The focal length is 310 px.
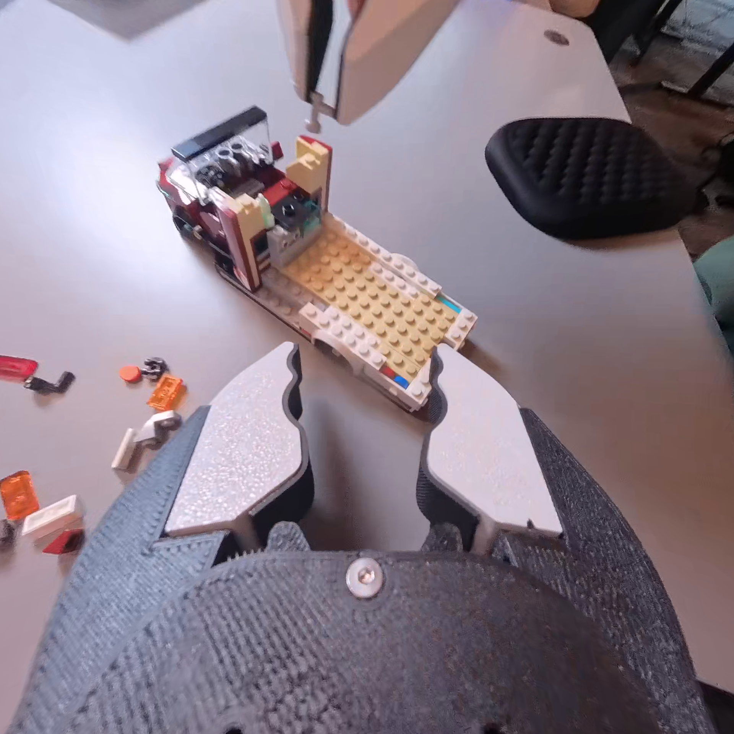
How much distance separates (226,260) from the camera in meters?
0.16

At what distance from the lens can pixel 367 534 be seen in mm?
138

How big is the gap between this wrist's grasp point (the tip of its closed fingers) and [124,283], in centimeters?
13.5

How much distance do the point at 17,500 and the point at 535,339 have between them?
0.26m

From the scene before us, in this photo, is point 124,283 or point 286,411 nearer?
point 286,411

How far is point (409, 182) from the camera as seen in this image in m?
0.24

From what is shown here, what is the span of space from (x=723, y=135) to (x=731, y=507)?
3.19 metres

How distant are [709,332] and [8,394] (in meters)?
0.42

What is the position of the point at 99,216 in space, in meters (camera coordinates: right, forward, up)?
(-0.154, 0.177, 0.086)

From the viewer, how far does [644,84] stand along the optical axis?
206.0cm

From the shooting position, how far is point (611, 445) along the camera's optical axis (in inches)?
6.96

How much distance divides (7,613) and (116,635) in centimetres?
11.7

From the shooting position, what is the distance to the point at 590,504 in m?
0.07

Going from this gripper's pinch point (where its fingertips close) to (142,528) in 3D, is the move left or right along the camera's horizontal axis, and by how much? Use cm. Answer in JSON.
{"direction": "left", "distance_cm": 4.3}

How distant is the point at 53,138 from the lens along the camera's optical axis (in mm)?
194

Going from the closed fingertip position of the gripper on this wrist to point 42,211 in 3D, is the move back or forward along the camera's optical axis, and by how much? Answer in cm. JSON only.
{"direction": "forward", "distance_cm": 2.8}

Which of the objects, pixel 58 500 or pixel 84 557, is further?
pixel 58 500

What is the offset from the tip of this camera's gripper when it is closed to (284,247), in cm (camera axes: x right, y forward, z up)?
(-4.0, 0.8, 5.0)

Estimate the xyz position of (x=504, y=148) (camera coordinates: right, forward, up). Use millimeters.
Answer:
(112, 251, 179)

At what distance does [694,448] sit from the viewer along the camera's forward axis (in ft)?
0.61

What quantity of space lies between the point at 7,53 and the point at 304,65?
0.930 ft

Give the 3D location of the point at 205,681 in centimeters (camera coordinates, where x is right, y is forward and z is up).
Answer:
(-2.1, 4.0, -4.0)

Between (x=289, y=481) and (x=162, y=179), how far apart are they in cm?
17.1

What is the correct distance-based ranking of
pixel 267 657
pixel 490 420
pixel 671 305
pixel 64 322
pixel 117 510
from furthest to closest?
1. pixel 671 305
2. pixel 64 322
3. pixel 490 420
4. pixel 117 510
5. pixel 267 657

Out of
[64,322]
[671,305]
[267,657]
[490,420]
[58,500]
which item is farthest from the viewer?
[671,305]

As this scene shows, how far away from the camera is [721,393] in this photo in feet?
0.68
